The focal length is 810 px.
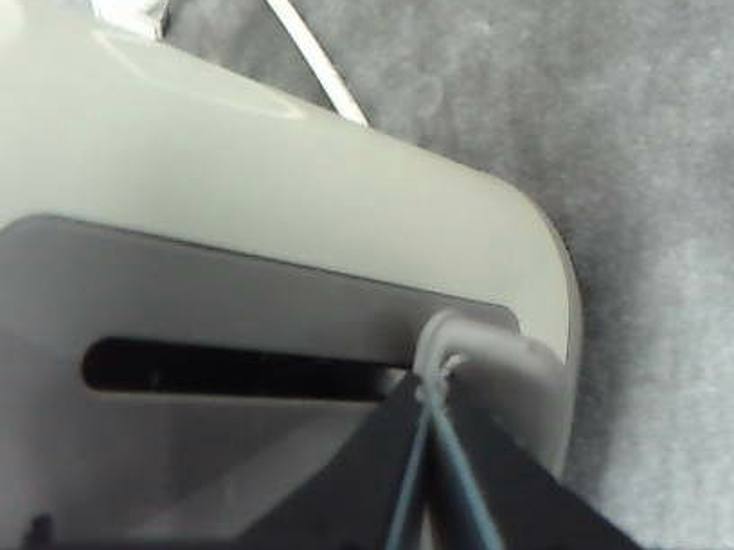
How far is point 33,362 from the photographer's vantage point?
0.342 feet

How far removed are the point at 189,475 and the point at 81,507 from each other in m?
0.01

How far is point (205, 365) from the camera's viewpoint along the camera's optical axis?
125mm

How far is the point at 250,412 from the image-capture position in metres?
0.13

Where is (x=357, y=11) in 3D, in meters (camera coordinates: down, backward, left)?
(-0.101, -0.307, 0.004)

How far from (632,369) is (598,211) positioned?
1.76 inches

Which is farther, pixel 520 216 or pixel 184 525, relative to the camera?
pixel 520 216

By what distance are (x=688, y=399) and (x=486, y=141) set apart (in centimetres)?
10.2

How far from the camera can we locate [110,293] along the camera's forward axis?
0.359ft

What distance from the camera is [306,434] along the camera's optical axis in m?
0.13

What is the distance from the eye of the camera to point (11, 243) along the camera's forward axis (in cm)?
10.1

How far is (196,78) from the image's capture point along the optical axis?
0.13 metres

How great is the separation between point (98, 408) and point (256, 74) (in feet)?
0.85

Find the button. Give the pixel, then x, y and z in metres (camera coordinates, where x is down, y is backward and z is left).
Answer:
(486, 345), at (0.014, -0.153, -0.023)

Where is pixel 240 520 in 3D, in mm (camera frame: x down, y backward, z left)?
(37, -128, 19)

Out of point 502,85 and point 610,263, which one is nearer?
point 610,263

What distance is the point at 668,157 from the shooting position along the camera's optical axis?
20.8 cm

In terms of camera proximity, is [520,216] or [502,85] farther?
[502,85]
